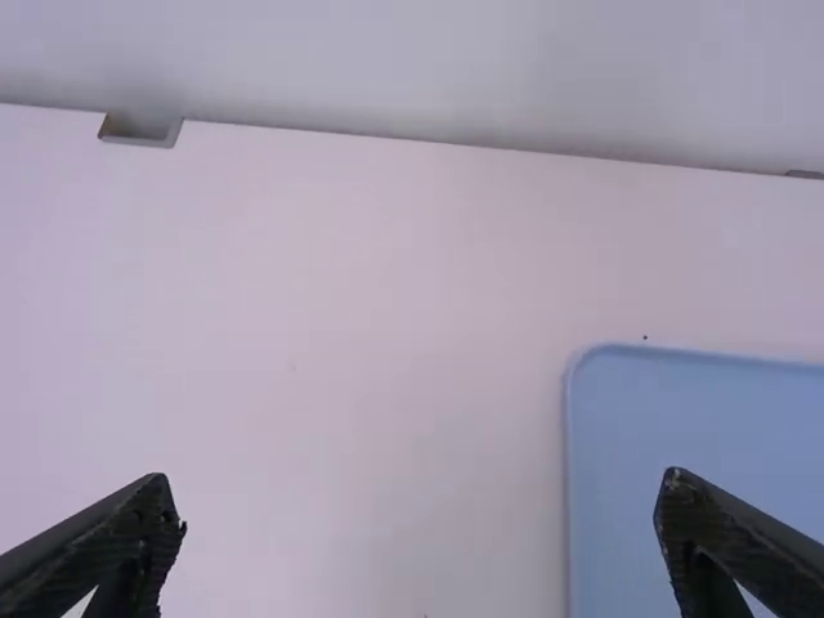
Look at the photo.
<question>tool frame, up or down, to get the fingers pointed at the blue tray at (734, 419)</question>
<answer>down</answer>
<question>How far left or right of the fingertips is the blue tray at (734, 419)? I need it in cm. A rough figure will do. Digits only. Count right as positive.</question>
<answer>22</answer>
